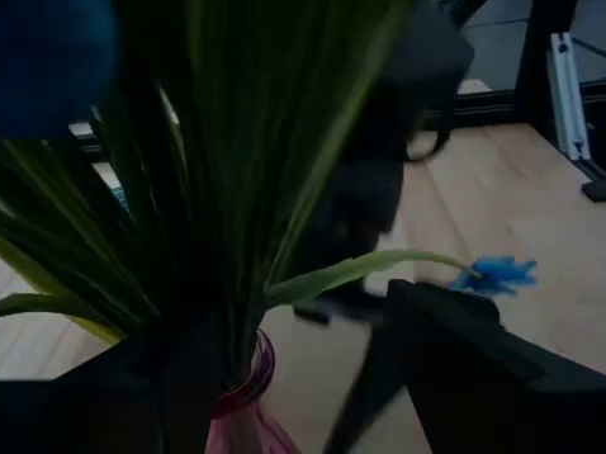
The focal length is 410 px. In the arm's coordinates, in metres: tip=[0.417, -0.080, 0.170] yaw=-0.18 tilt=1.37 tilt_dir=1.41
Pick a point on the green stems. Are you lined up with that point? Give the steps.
Green stems: at (208, 214)
Going straight down, the gripper lands at: (311, 300)
Offset right in the picture: about -0.020 m
Offset up in the picture: about -0.006 m, after correcting for the viewing angle (in raw pixels, the point is above the landing spot)
Picture right, in the arm's axes = (cos(yaw), sin(yaw)) = (cos(-0.18), sin(-0.18)) = (0.984, -0.179)
Picture up, in the arm's axes = (-sin(yaw), cos(yaw)) = (0.179, 0.984)
Move = offset right * picture right + offset up * picture up = -0.020 * (0.984, -0.179) + (-0.006) * (0.179, 0.984) = (-0.021, -0.002) m
Target = tip + move = (0.417, -0.080) + (-0.021, -0.002) = (0.396, -0.082) m
Length of the move = sqrt((-0.021)^2 + (-0.002)^2) = 0.021 m
Lined up (within 0.02 m)? 0.021 >= 0.02, so no
